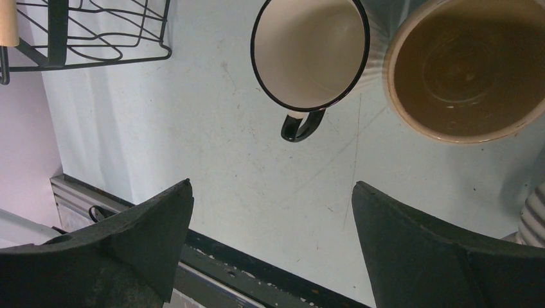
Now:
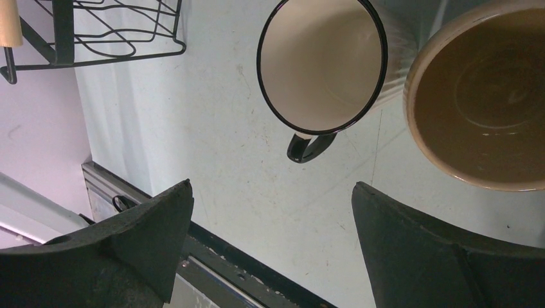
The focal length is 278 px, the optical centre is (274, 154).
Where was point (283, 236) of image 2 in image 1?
[272, 226]
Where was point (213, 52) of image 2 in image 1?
[197, 51]
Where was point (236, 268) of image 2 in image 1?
[225, 266]
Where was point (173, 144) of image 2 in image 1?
[156, 146]
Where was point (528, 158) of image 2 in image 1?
[487, 118]
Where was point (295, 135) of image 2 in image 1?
[288, 116]
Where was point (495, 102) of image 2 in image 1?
[456, 80]
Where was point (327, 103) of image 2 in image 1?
[313, 89]
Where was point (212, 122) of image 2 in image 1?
[197, 120]
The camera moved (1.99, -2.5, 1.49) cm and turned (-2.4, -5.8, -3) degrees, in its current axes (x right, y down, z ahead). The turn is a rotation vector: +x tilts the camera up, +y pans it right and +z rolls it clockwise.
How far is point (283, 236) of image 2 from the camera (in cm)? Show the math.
In image 1: (272, 226)
Lens distortion: small
With the camera's turn undone = (272, 226) rotated by (2.4, 5.8, 3) degrees = (297, 214)
Parallax in y = 214 − 236 = -22 px
Pixels from centre = 214 − 154 = 60 px
Depth = (focal length × move down − pixels from centre × move ahead) ÷ parallax = (278 × (-2.5) − 60 × 1.49) ÷ (-22) = (-695 − 89.4) ÷ (-22) = -784.4 ÷ (-22) = 35.7 cm
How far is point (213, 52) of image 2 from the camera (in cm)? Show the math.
In image 1: (197, 51)
Lens distortion: small
With the camera's turn undone = (197, 51) rotated by (2.4, 5.8, 3) degrees = (231, 37)
Parallax in x = 231 − 213 = 18 px
Pixels from centre = 231 − 274 = -43 px
Depth = (focal length × move right − pixels from centre × move ahead) ÷ parallax = (278 × 1.99 − (-43) × 1.49) ÷ 18 = (553.22 − (-64.07)) ÷ 18 = 617.29 ÷ 18 = 34.3 cm
